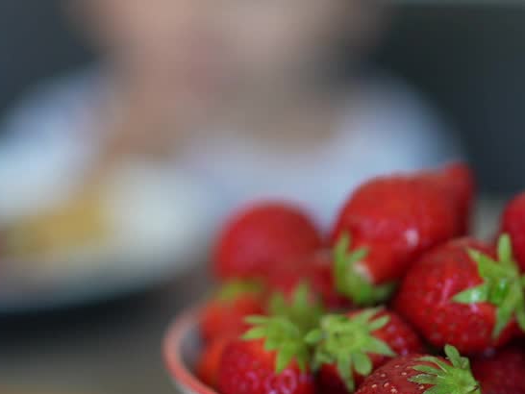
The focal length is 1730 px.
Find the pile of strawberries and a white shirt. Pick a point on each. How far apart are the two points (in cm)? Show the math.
Pile of strawberries: at (487, 316), depth ≈ 37.8 cm
White shirt: at (244, 159), depth ≈ 123.9 cm
Difference in the image plane ≈ 17.4 cm
Depth difference = 123.9 − 37.8 = 86.1 cm
Total distance = √(difference in the image plane² + depth difference²) = √(17.4² + 86.1²) = 87.8 cm
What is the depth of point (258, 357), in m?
0.38
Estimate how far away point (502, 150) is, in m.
1.38
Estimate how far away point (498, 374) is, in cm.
38.4
